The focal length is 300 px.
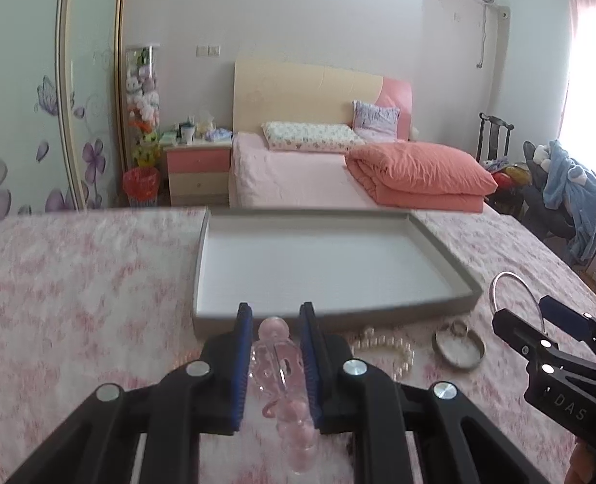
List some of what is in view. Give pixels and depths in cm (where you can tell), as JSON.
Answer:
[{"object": "white tray", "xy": [466, 301], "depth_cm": 30.4}, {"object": "pink floral bedspread", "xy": [50, 311], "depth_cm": 23.9}, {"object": "white pearl bracelet", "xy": [384, 352]}, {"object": "broad open silver cuff", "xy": [459, 350], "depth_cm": 27.1}]

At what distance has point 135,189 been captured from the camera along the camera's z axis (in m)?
1.725

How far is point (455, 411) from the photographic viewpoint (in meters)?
0.055

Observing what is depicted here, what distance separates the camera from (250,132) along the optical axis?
208.9 centimetres

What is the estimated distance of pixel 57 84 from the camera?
918mm

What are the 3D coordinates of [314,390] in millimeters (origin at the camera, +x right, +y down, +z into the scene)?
(5, 38, 70)

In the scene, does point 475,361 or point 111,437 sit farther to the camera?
point 475,361

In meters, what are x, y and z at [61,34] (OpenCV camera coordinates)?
(-1.091, -0.989, 0.793)

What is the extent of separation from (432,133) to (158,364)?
2940 mm

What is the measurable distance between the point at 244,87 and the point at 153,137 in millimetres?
744

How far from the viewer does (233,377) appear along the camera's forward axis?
7.1 centimetres

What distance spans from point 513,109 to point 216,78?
2799 mm

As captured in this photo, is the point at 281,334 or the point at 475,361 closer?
the point at 281,334

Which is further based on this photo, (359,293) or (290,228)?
(290,228)

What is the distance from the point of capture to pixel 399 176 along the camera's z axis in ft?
3.955

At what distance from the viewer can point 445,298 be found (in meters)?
0.289

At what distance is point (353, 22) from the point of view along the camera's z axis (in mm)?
1849

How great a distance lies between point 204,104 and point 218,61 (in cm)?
34.8
